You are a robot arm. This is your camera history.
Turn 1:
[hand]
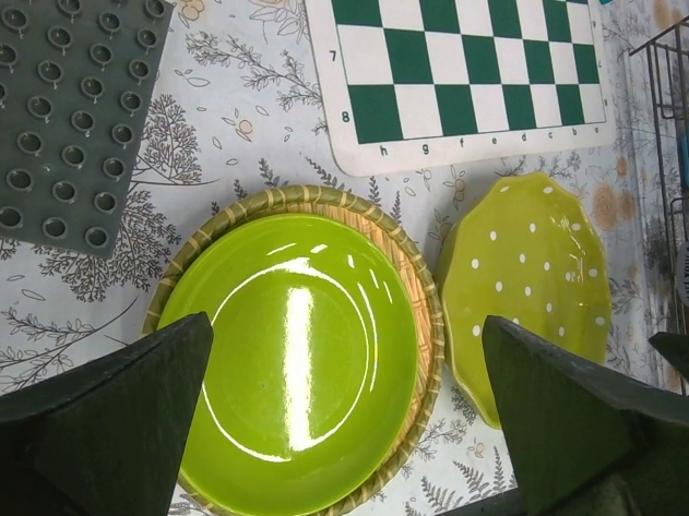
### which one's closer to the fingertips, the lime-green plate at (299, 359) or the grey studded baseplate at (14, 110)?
The lime-green plate.

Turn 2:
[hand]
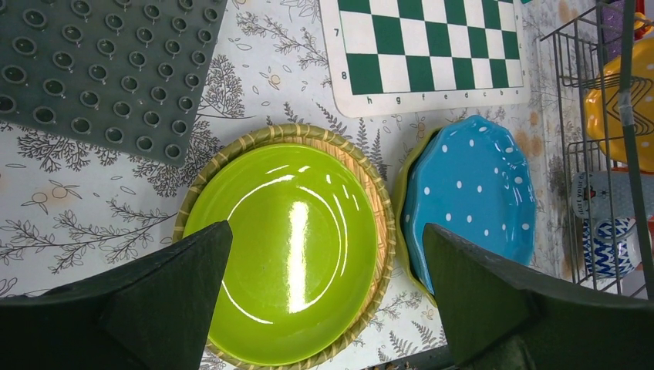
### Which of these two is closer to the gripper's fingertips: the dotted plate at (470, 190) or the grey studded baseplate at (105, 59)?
The grey studded baseplate.

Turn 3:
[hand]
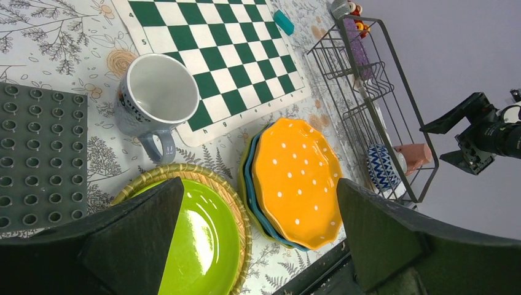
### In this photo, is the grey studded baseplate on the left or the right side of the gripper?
Left.

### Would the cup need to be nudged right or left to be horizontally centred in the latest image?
Right.

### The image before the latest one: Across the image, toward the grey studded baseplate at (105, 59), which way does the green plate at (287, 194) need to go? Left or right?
Left.

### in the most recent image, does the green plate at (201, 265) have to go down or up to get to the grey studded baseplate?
Up.

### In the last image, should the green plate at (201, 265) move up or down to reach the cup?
Up.

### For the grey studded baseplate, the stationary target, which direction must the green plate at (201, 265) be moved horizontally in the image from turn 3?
Left.

